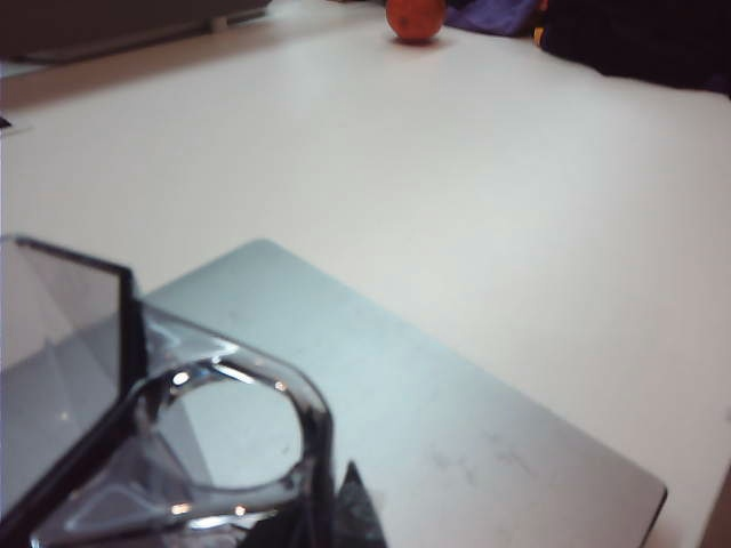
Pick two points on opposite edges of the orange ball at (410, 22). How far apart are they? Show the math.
True size ≈ 7.1 cm
Opposite edges: (387, 22), (442, 22)
Size in pixels = 442 - 387 = 55 px
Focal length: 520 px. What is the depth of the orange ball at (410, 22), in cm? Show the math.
Depth = focal length × true size / size in pixels = 520 × 7.1 / 55 = 67.1 cm
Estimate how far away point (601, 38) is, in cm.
60.4
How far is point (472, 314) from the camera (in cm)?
27.9
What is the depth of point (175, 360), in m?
0.216
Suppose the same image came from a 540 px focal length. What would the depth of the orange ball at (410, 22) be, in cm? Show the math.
Depth = focal length × true size / size in pixels = 540 × 7.1 / 55 = 69.7 cm
